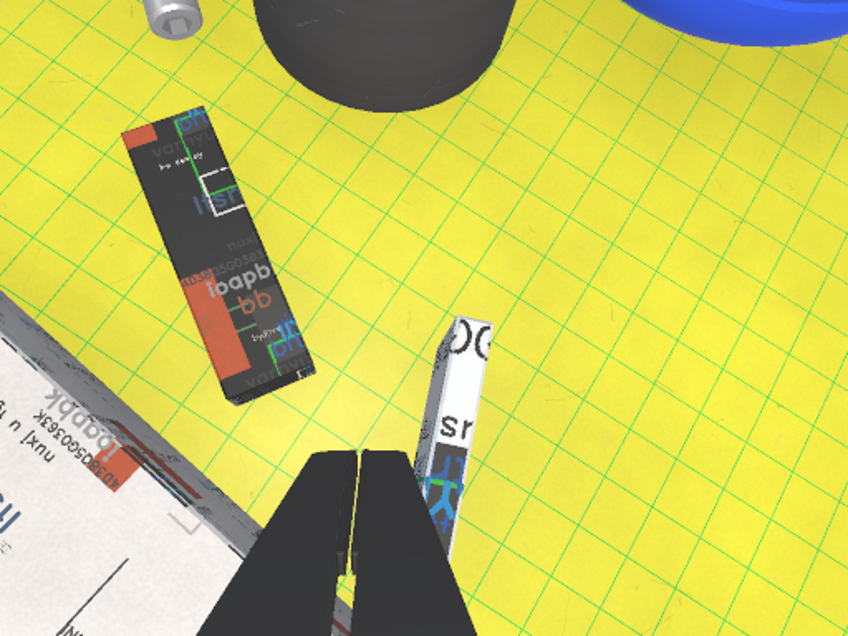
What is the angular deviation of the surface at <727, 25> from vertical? 11 deg.
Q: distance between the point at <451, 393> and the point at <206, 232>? 78 mm.
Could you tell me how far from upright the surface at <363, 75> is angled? 0 deg.
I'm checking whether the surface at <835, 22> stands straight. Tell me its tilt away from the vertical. 3 deg.
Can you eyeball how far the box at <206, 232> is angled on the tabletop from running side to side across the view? 65 deg.
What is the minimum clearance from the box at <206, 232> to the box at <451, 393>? 31 mm.
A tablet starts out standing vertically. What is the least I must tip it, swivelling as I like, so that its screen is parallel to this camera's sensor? 75 deg.
